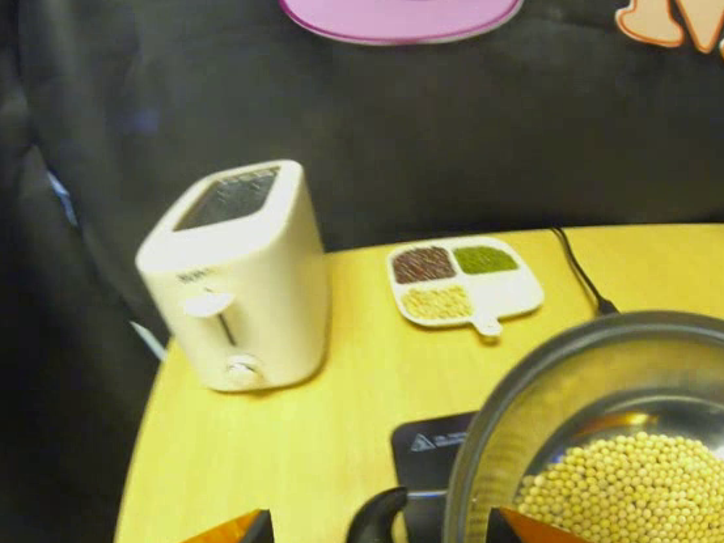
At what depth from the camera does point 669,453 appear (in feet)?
0.632

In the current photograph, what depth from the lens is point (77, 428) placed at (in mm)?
468

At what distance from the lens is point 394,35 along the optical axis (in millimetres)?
380

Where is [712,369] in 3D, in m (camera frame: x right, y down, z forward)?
(0.229, 0.059, 0.195)

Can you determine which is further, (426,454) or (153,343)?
(153,343)

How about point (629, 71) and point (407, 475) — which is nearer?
point (407, 475)

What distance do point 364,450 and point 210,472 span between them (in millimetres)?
127

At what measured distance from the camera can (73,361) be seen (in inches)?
18.99

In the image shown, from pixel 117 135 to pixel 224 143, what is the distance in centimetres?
13.9

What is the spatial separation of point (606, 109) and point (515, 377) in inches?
17.80

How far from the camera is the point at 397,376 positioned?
351mm

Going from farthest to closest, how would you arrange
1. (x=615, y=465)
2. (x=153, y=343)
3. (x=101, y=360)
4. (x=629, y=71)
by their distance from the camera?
(x=153, y=343) > (x=101, y=360) > (x=629, y=71) > (x=615, y=465)

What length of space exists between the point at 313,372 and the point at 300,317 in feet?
0.237

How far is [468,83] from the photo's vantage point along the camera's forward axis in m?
0.416

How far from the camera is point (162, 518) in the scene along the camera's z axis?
0.241 m

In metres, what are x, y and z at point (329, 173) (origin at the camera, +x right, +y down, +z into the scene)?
(-0.039, -0.133, 0.485)

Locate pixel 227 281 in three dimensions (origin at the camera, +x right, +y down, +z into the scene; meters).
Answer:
(-0.094, 0.006, 0.283)

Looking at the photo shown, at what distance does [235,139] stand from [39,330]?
1.214 feet

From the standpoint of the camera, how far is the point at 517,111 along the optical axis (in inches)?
17.23

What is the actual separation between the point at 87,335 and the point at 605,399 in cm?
62.8

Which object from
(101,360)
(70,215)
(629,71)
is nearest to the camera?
(629,71)

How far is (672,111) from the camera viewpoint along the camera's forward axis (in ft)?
1.379

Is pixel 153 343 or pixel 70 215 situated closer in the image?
pixel 70 215
